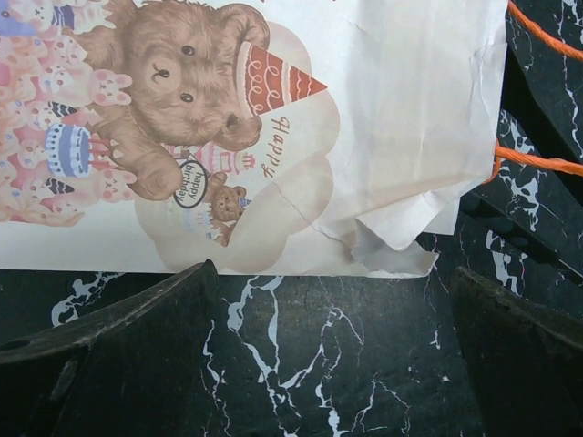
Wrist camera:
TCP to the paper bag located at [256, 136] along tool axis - 0.05 metres
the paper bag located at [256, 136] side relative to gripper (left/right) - left
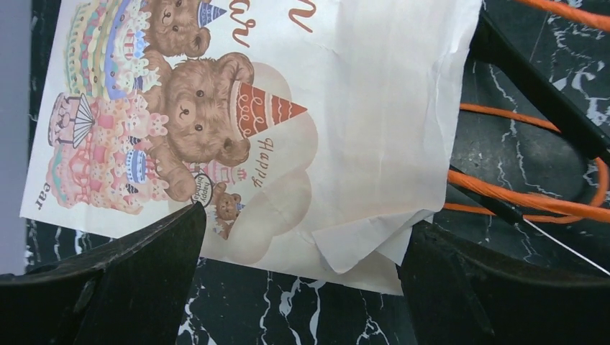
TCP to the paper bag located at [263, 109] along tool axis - 0.04 metres
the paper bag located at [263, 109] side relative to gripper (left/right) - left
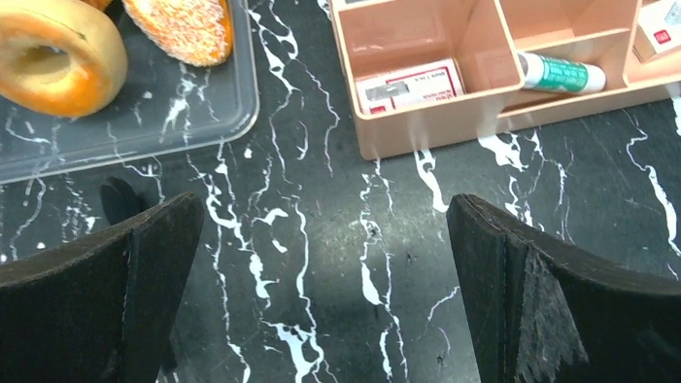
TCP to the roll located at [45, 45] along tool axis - 0.13 metres
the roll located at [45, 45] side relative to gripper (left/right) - left
